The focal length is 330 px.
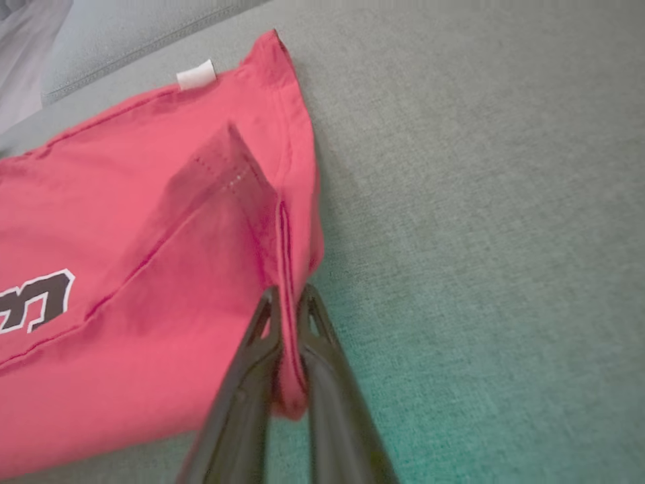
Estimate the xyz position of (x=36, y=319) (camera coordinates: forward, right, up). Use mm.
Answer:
(149, -146, -39)

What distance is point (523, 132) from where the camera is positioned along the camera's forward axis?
173 millimetres

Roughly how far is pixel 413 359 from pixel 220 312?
77 mm

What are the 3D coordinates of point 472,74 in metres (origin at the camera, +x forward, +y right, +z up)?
(0.203, 0.084, 0.094)

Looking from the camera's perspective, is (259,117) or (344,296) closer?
(344,296)

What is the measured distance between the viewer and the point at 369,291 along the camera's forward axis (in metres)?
0.142

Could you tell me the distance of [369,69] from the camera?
8.79 inches

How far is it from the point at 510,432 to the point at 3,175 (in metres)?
0.353

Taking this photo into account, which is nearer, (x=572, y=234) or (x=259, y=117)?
(x=572, y=234)

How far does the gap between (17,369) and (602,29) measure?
363mm

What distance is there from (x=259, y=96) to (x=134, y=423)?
0.190m

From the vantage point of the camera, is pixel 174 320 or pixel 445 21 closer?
pixel 174 320

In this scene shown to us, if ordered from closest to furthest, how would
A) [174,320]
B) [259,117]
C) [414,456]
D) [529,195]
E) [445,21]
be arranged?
[414,456], [174,320], [529,195], [259,117], [445,21]

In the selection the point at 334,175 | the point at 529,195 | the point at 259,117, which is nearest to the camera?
the point at 529,195

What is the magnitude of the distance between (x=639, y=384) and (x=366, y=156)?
5.52 inches

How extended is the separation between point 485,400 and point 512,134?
0.126m

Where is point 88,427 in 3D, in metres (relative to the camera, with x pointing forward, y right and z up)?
(0.114, -0.092, -0.073)

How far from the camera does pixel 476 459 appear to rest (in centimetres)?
10.7

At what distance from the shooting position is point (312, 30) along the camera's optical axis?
27.1 cm

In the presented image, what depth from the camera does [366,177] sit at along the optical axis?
0.570 feet

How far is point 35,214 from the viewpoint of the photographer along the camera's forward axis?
195 mm

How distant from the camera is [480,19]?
235 millimetres

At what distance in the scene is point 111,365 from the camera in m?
0.128
